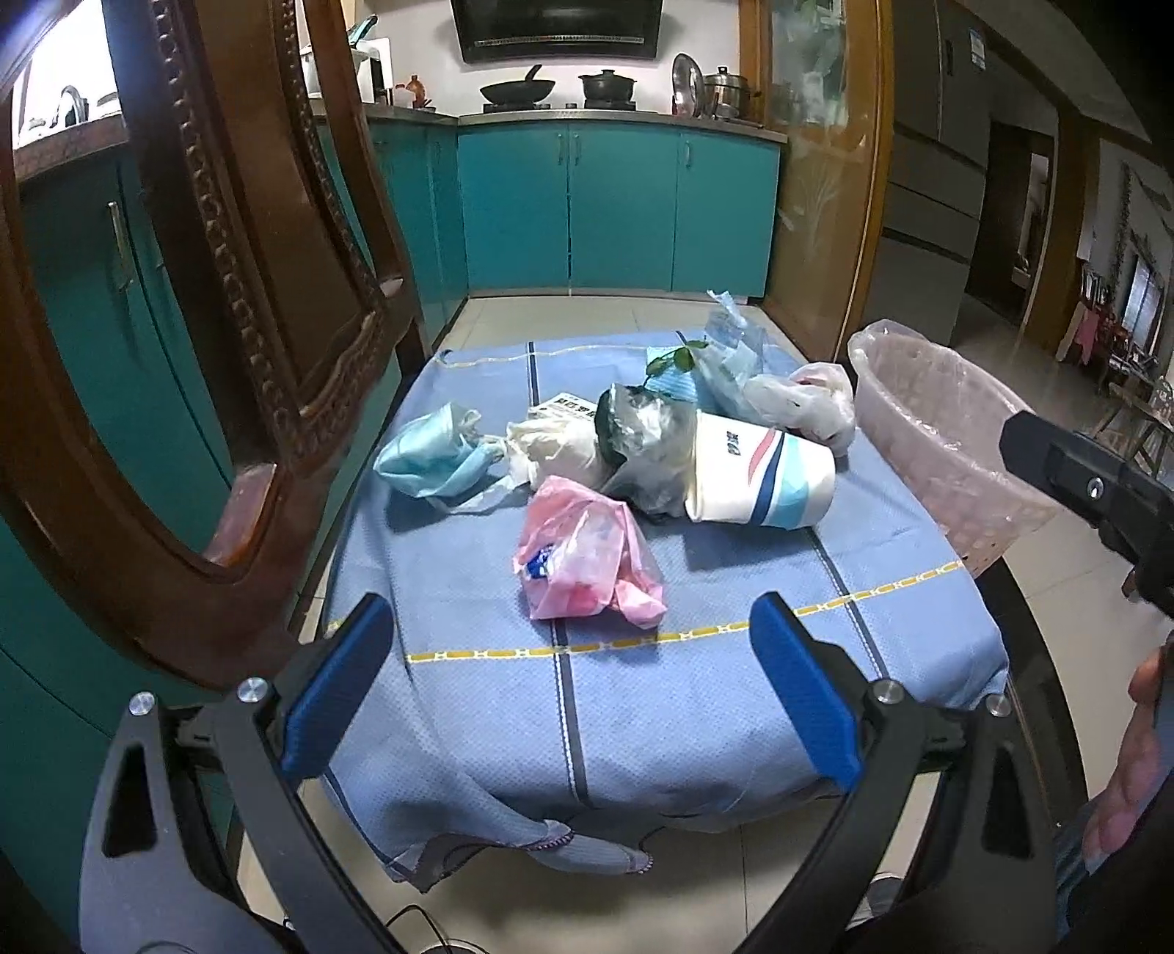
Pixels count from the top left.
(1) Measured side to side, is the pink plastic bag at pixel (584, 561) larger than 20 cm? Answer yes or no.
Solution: no
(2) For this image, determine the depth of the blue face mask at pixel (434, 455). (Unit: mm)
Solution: about 270 mm
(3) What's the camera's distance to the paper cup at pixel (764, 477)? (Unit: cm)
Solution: about 23.5 cm
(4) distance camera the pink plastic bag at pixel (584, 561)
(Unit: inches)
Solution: about 7.6 in
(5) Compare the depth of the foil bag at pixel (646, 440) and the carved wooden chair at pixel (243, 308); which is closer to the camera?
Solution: the carved wooden chair
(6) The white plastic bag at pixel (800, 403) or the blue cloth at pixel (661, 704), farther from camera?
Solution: the white plastic bag
